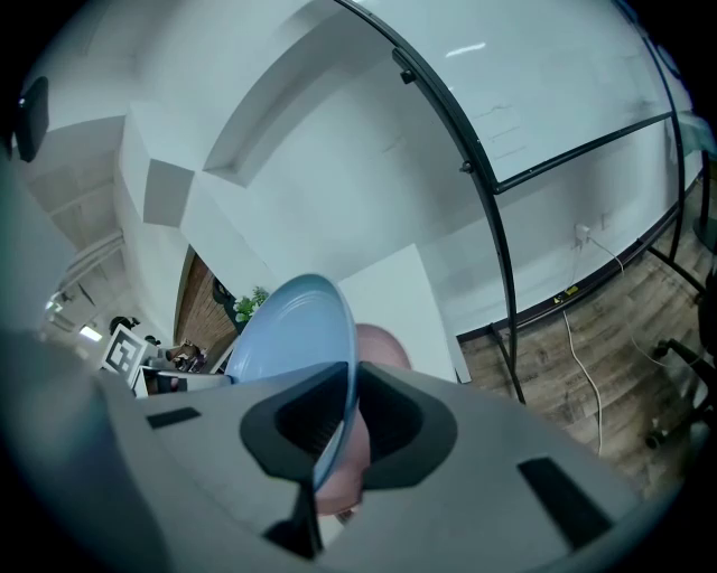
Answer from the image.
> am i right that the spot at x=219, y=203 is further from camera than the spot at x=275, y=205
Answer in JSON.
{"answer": false}
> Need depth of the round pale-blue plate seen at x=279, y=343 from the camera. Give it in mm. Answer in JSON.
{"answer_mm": 191}
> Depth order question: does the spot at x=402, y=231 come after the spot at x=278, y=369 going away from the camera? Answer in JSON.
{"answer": true}
